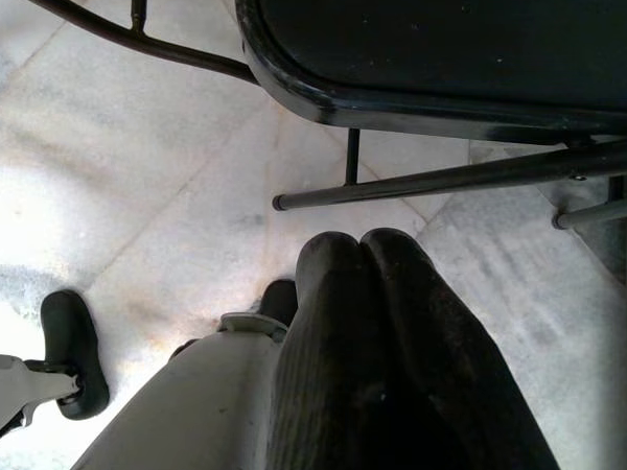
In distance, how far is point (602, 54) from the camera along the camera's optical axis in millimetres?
228

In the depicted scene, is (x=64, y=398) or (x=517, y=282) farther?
(x=517, y=282)

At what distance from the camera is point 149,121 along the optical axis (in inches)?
24.25

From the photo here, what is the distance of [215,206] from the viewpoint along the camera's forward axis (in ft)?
2.061

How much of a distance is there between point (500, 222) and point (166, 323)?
1.716ft

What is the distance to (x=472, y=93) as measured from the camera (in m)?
0.214

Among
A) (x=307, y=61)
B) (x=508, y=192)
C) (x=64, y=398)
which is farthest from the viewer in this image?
(x=508, y=192)

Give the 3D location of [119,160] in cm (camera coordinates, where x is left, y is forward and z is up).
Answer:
(28.6, 61.7, 11.0)

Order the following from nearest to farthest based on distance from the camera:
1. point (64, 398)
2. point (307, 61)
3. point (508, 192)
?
1. point (307, 61)
2. point (64, 398)
3. point (508, 192)

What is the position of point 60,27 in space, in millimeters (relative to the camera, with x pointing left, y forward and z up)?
(369, 604, 302)

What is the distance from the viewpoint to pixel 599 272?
65.1 cm

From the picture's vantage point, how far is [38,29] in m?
0.595

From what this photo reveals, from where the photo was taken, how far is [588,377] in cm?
65.3

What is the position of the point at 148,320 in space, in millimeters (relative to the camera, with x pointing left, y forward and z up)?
(243, 623, -126)

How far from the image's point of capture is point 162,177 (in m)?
0.623

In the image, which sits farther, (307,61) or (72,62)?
(72,62)

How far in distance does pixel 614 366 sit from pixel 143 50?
79.7 centimetres

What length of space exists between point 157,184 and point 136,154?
53 mm

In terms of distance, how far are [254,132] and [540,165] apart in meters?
0.437

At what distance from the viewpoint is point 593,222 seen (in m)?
0.651

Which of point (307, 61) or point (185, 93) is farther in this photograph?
point (185, 93)

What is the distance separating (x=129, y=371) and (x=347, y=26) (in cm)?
58.6

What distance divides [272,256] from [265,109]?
0.219 meters
